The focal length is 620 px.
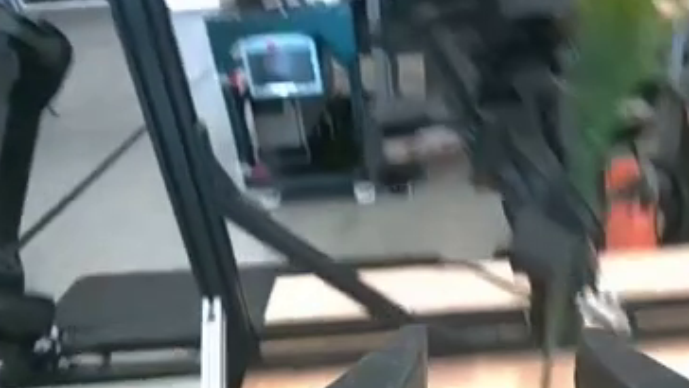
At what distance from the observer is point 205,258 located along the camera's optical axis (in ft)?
2.087

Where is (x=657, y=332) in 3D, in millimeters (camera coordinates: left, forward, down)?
(-358, 643, 158)

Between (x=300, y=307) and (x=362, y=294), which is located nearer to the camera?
(x=362, y=294)

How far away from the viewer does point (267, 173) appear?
2952mm

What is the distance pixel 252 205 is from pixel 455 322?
27.2 centimetres

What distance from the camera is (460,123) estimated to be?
32.8 cm

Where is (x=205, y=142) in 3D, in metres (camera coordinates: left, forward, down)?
(0.123, 0.592, -0.045)

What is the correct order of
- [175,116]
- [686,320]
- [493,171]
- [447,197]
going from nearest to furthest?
[493,171], [175,116], [686,320], [447,197]

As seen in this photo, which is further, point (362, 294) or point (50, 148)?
point (50, 148)

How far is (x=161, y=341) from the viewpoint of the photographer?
757 millimetres

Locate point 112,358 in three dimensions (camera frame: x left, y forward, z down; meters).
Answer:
(0.270, 0.761, 0.197)

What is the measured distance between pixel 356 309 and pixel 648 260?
0.396m

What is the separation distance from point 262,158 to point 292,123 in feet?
0.760

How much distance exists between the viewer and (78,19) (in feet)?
17.385

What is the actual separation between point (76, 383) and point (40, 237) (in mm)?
2549

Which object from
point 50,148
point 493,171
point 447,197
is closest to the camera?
point 493,171

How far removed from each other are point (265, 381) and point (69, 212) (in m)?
2.842

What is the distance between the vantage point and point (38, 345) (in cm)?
74.0

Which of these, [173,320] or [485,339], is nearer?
[485,339]

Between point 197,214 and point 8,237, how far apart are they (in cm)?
24.2

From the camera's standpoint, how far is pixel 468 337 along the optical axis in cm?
67.9

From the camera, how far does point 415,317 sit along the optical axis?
0.689 metres

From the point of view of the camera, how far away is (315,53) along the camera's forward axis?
8.544ft
